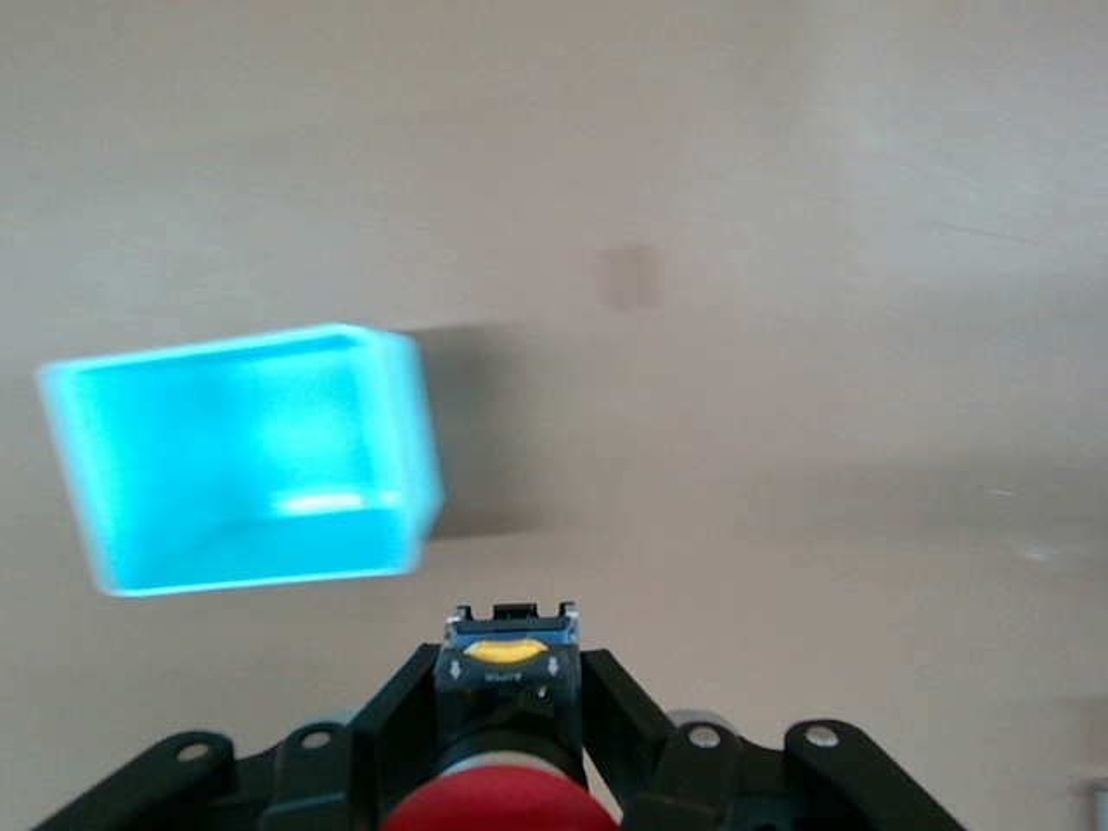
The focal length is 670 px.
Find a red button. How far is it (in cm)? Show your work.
Location: (502, 805)
Edge pixels: (405, 796), (592, 796)
Size in pixels = 592 − 405 = 187 px
Real size ≈ 2.6 cm
Distance = focal length × real size / size in pixels = 670 × 2.6 / 187 = 9.3 cm
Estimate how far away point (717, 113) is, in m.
0.30
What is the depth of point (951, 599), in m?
0.34
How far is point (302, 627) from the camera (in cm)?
37.8
